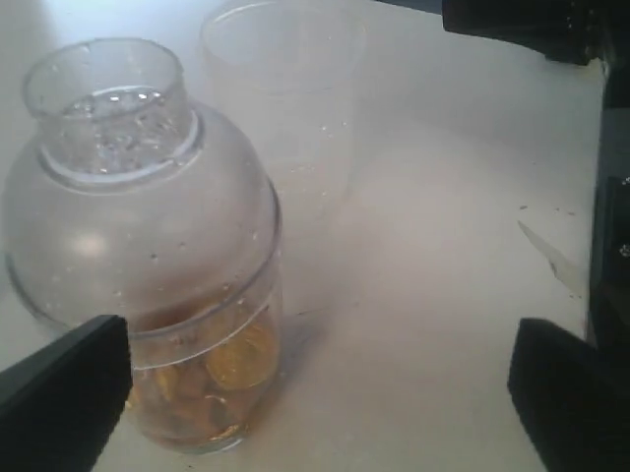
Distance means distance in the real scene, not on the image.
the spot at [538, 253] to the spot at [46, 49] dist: 20.1 in
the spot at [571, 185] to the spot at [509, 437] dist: 8.6 in
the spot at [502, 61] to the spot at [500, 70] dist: 0.7 in
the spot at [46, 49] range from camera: 20.2 in
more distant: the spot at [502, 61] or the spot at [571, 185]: the spot at [502, 61]
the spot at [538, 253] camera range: 13.7 in
